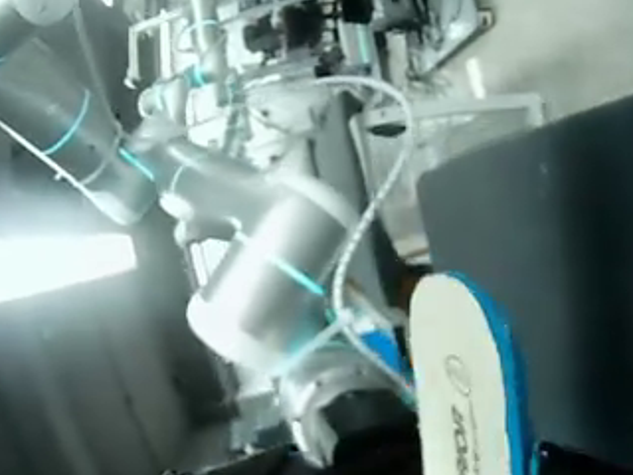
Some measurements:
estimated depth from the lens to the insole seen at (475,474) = 0.1 meters
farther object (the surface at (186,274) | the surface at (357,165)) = The surface at (186,274)
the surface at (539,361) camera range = 0.4 meters
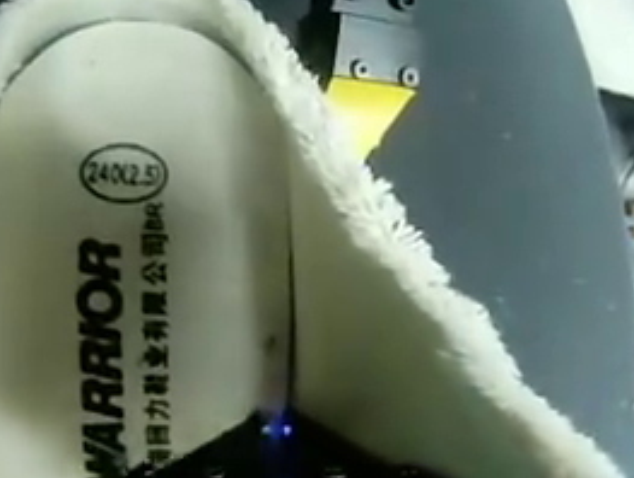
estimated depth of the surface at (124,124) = 0.1 meters
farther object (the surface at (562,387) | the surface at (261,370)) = The surface at (562,387)
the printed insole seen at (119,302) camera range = 0.1 meters
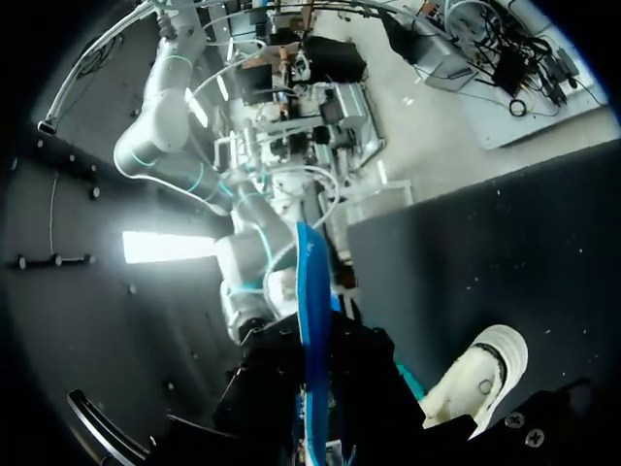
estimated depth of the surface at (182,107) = 0.3 meters
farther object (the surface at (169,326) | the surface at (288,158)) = The surface at (288,158)
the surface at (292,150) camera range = 3.5 meters
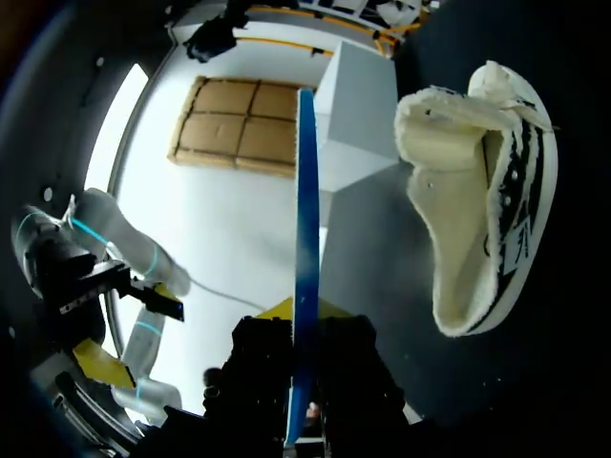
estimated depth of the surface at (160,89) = 1.3 meters
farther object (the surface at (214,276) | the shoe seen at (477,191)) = The surface at (214,276)
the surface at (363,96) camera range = 0.3 meters
